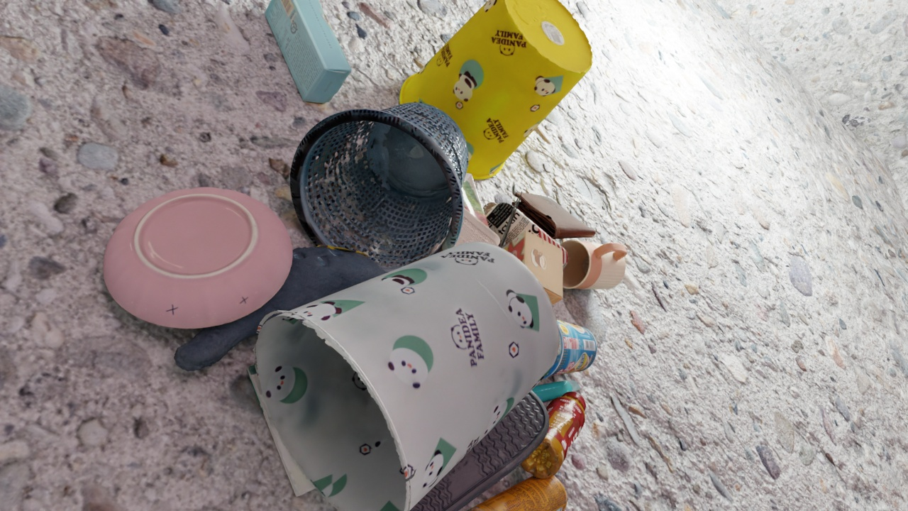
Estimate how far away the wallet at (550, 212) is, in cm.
113.1
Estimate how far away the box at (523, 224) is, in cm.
107.3
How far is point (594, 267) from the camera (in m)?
1.07
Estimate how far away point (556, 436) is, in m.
0.87
